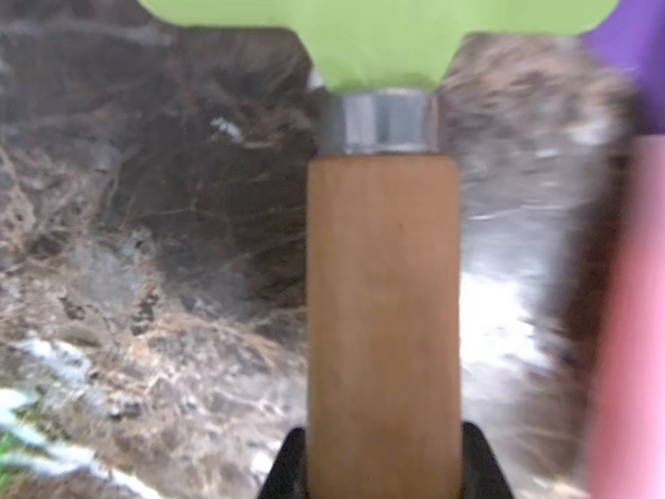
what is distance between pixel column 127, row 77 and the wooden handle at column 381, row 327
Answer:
0.085 m
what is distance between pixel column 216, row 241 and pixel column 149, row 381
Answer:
0.040 m
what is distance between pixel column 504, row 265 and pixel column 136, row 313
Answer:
0.092 m
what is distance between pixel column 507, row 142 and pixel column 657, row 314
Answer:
0.047 m
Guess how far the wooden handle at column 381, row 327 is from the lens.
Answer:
0.072 m
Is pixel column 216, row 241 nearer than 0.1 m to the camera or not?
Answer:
no
